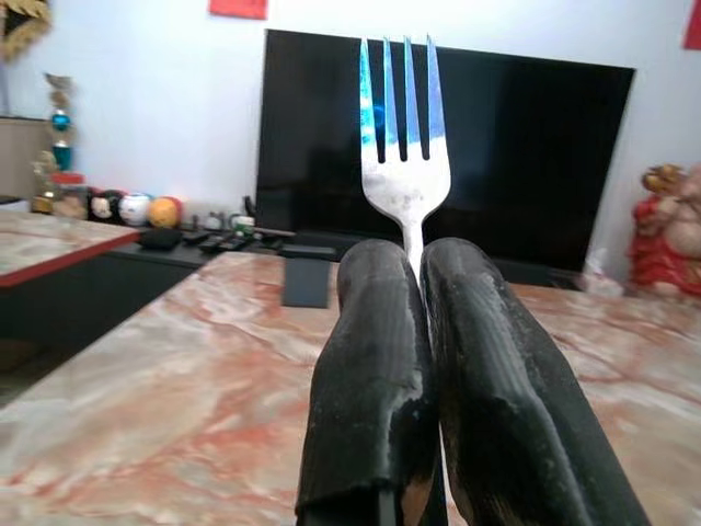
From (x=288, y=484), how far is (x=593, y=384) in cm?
35.0

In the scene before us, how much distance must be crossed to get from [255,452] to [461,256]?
0.951ft

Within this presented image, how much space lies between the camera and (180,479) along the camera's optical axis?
0.288 meters

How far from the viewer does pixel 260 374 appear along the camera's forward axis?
0.423 meters

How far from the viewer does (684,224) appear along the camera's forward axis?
1239 millimetres

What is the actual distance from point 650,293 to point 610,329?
31.52 inches

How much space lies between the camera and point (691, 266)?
49.64 inches

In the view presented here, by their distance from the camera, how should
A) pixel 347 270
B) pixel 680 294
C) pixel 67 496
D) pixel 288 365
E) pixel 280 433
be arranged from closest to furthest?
pixel 347 270
pixel 67 496
pixel 280 433
pixel 288 365
pixel 680 294

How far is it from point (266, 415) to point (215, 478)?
0.245ft

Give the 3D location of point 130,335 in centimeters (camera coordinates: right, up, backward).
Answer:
(-23.5, -8.8, -47.2)

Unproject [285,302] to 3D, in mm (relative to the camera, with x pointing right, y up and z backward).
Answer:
(-86, -66, -595)

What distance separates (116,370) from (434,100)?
0.393 metres

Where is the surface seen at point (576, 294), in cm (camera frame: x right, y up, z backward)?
(42.5, -7.5, -81.7)

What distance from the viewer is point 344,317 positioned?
0.240 feet

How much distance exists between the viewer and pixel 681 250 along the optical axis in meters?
1.250

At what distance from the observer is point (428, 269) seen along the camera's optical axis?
9.0cm

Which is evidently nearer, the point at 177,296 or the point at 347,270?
the point at 347,270

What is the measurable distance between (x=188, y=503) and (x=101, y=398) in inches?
5.69

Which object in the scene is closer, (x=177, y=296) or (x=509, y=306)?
(x=509, y=306)

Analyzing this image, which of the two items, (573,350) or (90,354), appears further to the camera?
(573,350)

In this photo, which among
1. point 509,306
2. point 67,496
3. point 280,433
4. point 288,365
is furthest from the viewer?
point 288,365

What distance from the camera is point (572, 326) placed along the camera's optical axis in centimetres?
63.3

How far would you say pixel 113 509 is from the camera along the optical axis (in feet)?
0.857
